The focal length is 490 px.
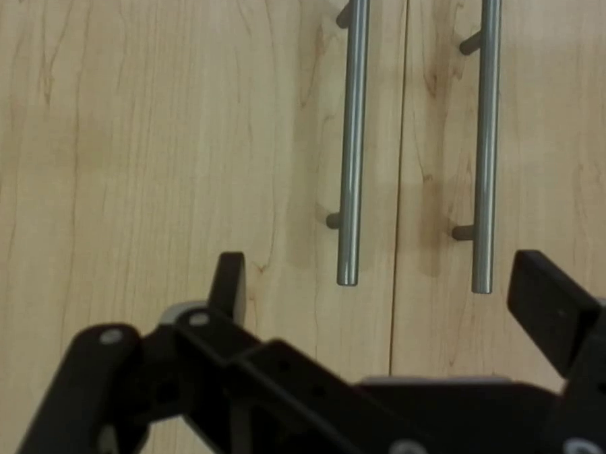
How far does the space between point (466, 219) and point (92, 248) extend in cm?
23.0

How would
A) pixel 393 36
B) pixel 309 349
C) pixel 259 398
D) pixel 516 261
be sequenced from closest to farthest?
1. pixel 259 398
2. pixel 516 261
3. pixel 309 349
4. pixel 393 36

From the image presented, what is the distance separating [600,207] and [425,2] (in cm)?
19.1

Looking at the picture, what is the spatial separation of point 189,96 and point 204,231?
78 millimetres

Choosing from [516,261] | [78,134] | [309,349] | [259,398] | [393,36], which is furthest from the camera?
[393,36]

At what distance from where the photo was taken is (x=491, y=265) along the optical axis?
289 millimetres

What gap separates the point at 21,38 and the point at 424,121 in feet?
0.790

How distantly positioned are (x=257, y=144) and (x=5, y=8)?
152 millimetres

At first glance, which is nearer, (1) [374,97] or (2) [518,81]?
(1) [374,97]

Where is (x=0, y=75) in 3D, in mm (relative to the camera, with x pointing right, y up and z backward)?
(-159, 79, -254)

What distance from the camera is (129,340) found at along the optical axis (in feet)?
0.342

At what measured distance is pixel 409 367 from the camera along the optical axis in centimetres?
30.8

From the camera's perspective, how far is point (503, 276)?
1.088ft

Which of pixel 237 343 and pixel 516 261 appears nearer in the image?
pixel 237 343

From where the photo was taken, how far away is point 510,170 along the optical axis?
1.116 ft

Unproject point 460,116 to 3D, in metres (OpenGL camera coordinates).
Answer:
(0.105, 0.074, -0.333)

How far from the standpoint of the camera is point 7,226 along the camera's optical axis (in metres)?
0.249

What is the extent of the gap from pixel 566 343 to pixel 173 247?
19.9 cm

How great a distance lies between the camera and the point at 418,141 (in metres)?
0.322

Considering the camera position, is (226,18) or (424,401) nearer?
(424,401)

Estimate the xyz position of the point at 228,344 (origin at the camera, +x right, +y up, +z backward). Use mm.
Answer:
(-16, -25, -104)

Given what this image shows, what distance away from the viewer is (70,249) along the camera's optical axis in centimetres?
25.7

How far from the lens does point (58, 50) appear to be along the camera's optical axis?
10.37 inches
